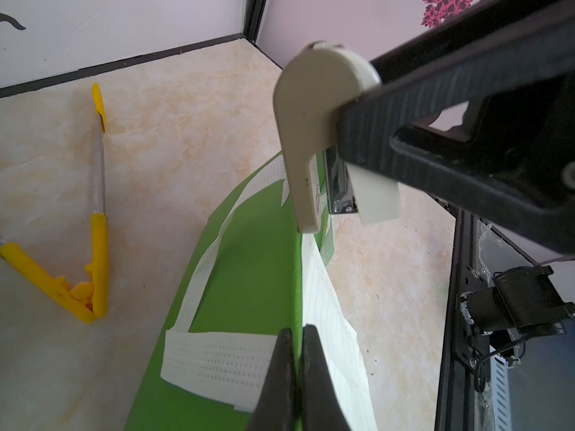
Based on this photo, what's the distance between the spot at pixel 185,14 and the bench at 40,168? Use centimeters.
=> 43.4 cm
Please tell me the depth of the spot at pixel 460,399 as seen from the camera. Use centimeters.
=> 36.4 cm
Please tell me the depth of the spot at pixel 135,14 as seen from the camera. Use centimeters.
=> 44.1 cm
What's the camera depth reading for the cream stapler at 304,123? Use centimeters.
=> 7.6 cm
